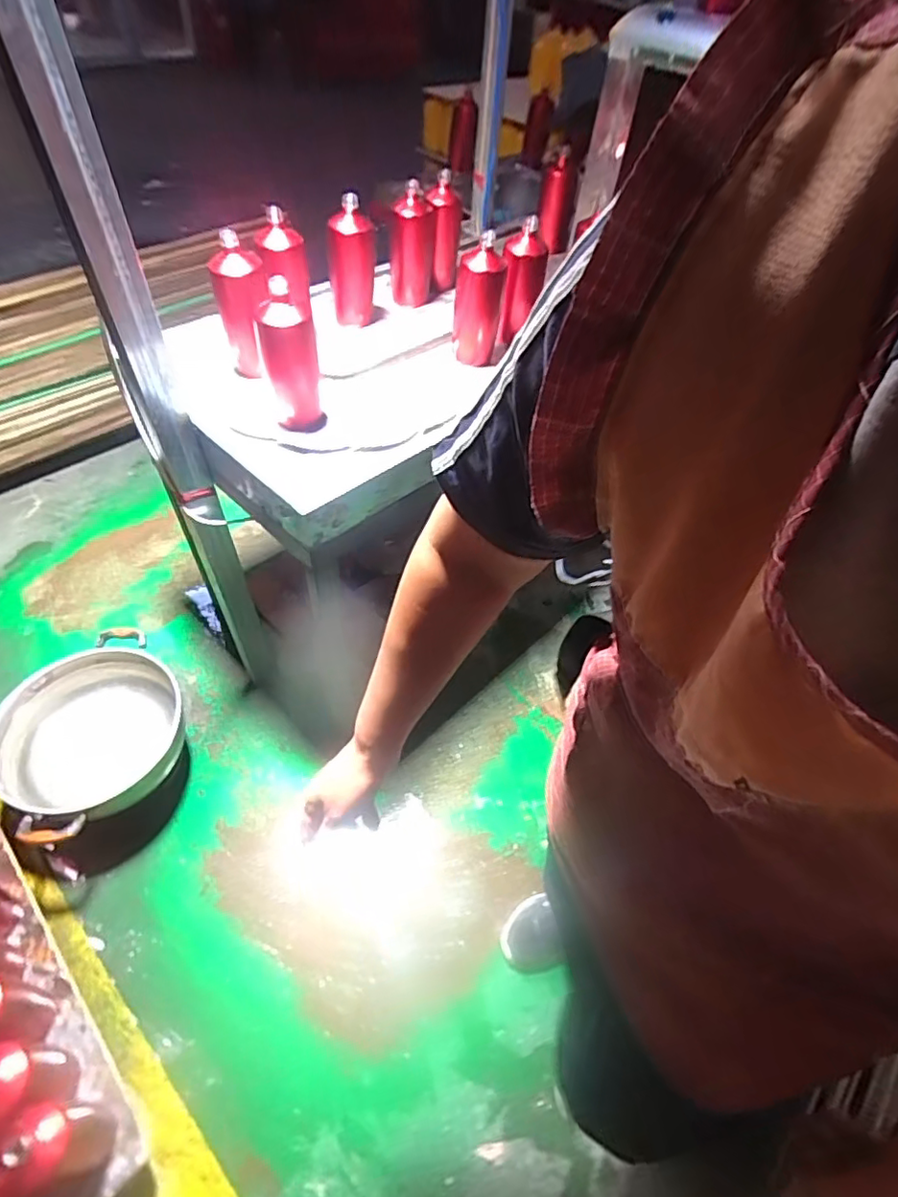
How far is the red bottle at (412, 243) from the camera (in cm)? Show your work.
Edge pixels: (414, 178), (410, 307)
Physical size ≈ 25.7 cm
Size in the image = sqrt((414 - 410)^2 + (307 - 178)^2) = 129 px
Focal length ≈ 590 px
Distance = focal length * physical size / size in the image = 590 * 25.7 / 129 = 117.5 cm
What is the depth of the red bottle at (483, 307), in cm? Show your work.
Edge pixels: (487, 230), (470, 366)
Physical size ≈ 23.6 cm
Size in the image = sqrt((487 - 470)^2 + (366 - 230)^2) = 137 px
Distance = focal length * physical size / size in the image = 590 * 23.6 / 137 = 101.6 cm
